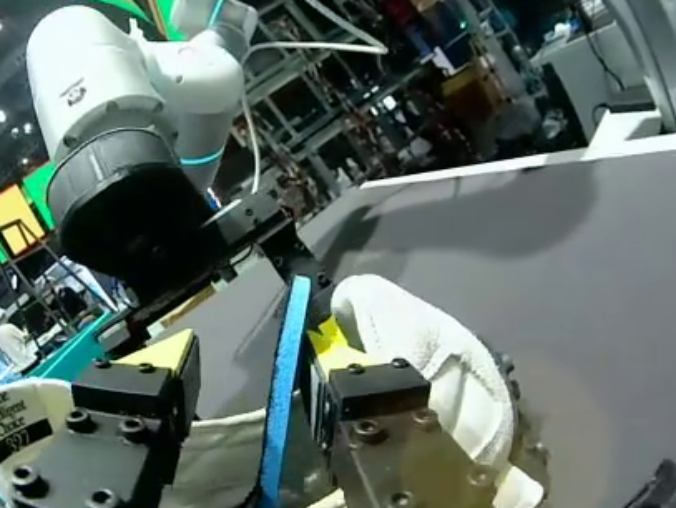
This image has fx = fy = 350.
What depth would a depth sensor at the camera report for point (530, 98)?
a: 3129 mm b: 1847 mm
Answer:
b
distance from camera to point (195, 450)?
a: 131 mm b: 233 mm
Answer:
a
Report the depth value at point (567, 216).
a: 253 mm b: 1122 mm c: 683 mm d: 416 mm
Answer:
a
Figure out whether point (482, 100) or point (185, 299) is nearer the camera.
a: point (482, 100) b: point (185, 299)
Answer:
b
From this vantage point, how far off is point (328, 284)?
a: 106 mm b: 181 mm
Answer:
b
